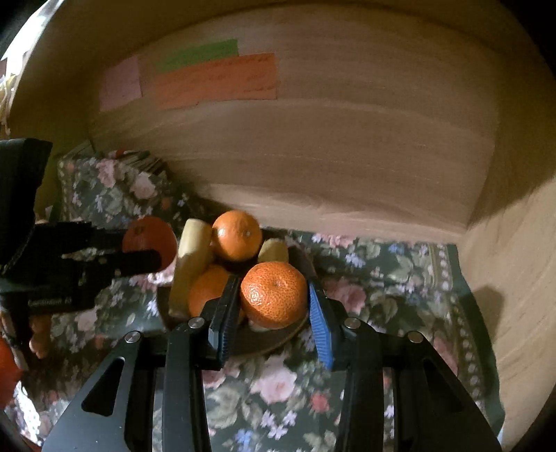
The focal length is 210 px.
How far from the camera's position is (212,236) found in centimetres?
24.9

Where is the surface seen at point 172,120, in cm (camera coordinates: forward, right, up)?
(28.3, -15.8, 17.5)

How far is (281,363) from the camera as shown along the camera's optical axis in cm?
17.9

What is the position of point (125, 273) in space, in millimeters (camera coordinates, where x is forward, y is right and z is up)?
(119, -100, -29)

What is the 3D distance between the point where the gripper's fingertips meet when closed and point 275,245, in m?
0.13

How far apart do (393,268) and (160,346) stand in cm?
28.1

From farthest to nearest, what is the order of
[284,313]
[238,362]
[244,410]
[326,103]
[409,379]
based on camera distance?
[326,103] > [238,362] > [244,410] > [284,313] > [409,379]

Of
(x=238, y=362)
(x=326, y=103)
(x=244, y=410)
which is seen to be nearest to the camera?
(x=244, y=410)

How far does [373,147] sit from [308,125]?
86mm

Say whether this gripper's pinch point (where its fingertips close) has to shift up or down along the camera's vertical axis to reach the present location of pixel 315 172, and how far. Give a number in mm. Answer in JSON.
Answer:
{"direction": "up", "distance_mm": 115}

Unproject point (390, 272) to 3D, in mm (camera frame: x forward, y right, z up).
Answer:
(251, 157, -56)

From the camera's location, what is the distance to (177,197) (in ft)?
1.03

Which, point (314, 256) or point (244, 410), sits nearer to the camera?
point (244, 410)

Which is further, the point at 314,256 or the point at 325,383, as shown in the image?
the point at 314,256

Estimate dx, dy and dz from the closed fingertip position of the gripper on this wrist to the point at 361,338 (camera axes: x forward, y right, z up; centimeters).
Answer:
(-6.2, 3.2, -0.3)

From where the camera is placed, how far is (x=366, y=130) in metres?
0.22

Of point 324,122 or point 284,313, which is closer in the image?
point 284,313

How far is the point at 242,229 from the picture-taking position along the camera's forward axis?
0.25 metres

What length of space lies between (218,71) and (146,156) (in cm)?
20.4

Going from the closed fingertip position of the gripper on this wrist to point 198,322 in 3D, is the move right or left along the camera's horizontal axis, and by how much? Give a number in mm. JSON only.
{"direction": "left", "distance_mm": 31}

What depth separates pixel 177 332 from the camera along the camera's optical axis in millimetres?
70

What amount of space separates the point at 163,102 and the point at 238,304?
329 millimetres

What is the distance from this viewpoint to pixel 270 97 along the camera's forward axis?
9.10 inches

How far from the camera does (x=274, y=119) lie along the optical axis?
9.80 inches

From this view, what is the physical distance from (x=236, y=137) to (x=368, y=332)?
0.928 ft

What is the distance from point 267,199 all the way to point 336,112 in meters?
0.17

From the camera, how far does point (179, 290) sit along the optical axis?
7.98 inches
